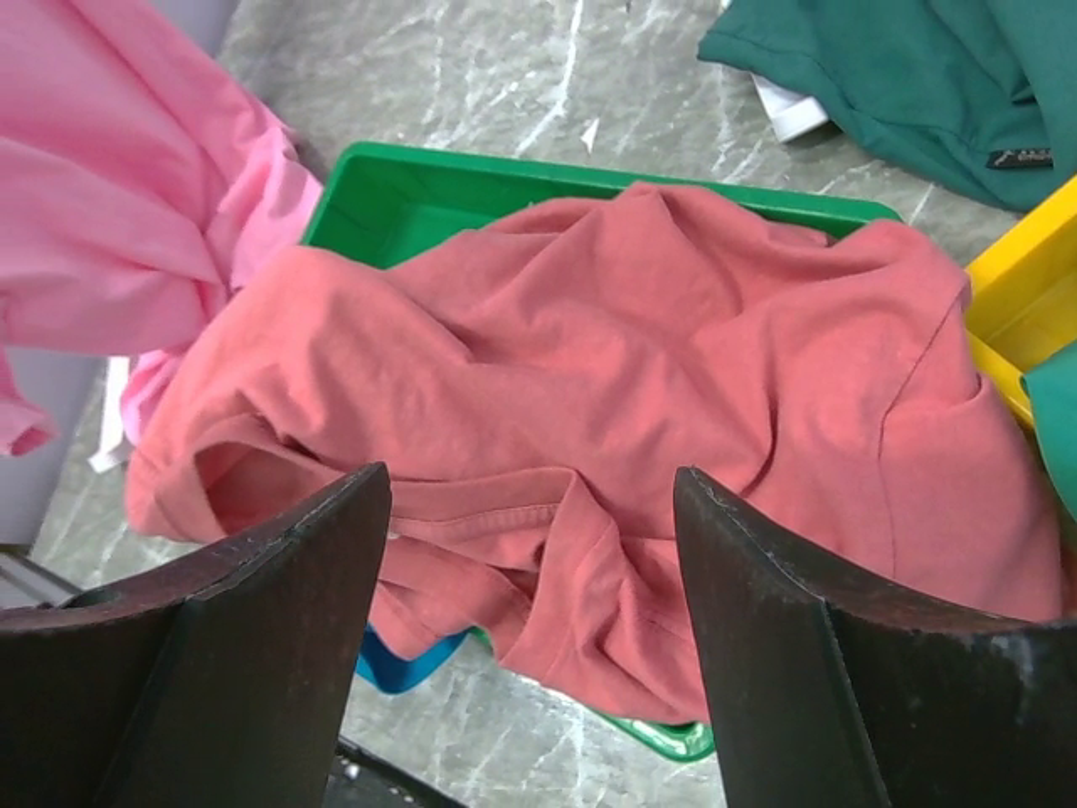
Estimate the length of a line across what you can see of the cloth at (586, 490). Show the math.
Physical size: about 23.8 cm
Opposite edges: (535, 205), (627, 715)
Apparent size = sqrt((627 - 535)^2 + (715 - 205)^2) = 518 px
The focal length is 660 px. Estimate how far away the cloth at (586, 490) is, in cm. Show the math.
Depth = focal length * physical size / apparent size = 660 * 23.8 / 518 = 30.3 cm
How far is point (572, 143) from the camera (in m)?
0.449
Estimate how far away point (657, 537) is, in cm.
28.5
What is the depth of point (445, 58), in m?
0.537
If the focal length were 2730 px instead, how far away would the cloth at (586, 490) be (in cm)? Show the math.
Depth = focal length * physical size / apparent size = 2730 * 23.8 / 518 = 125.4 cm
